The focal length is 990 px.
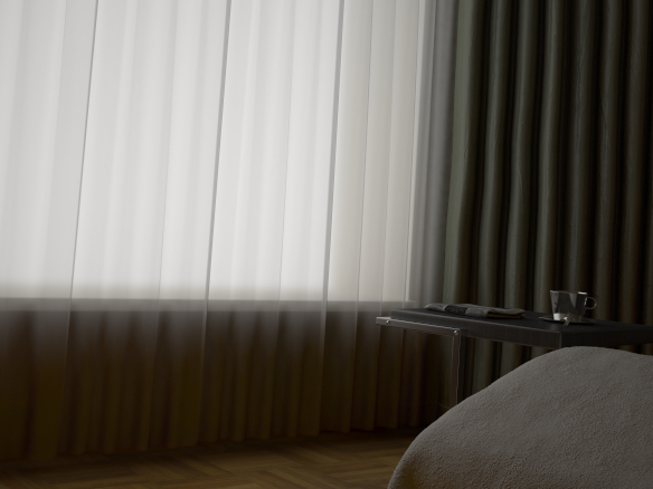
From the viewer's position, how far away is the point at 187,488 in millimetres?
2707

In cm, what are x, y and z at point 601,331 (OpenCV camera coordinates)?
(68, 21, 251)

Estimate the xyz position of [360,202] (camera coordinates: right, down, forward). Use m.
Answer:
(0.12, -0.14, 3.39)

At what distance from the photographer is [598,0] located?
359cm

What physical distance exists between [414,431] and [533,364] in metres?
1.73

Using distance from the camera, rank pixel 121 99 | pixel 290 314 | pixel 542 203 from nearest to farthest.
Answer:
pixel 121 99, pixel 290 314, pixel 542 203

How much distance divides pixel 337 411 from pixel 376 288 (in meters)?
0.44

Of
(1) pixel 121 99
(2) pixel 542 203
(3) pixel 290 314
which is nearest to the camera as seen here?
(1) pixel 121 99

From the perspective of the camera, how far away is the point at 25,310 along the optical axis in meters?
2.73

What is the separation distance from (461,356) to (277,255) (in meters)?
0.85

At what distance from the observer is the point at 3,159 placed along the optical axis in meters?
2.65

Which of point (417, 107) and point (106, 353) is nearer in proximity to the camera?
point (106, 353)

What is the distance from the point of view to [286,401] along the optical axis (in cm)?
327

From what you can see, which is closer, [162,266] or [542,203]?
[162,266]

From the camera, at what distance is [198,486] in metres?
2.74

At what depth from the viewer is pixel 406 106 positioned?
11.6 ft

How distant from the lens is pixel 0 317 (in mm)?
2628

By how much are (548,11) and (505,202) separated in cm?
70

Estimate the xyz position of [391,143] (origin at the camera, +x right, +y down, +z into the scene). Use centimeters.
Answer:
(23, -36, 352)

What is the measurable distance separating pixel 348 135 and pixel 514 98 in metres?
0.64

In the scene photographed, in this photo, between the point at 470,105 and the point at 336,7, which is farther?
the point at 470,105

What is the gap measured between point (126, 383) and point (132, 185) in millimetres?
586

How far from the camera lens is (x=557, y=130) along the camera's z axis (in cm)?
352
